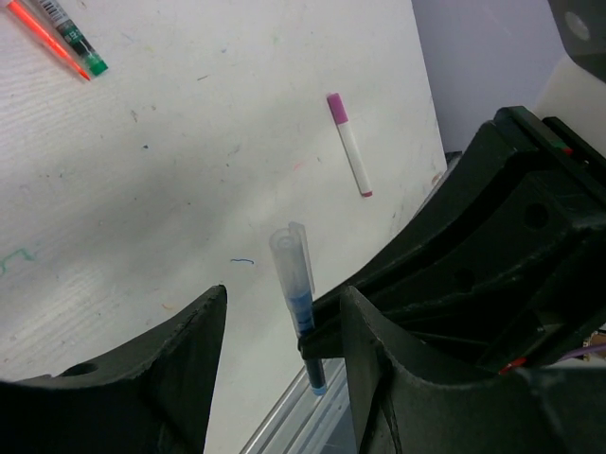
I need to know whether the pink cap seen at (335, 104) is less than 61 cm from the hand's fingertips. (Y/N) Y
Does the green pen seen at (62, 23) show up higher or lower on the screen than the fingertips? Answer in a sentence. In the picture, the green pen seen at (62, 23) appears higher than the fingertips.
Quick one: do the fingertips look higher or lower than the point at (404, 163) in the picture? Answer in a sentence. The fingertips are lower in the picture.
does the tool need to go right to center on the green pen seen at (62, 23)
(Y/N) N
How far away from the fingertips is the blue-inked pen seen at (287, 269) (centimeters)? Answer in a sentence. Distance is 1.6 cm.
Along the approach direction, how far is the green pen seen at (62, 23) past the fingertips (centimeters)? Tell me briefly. About 13.6 cm, forward only.
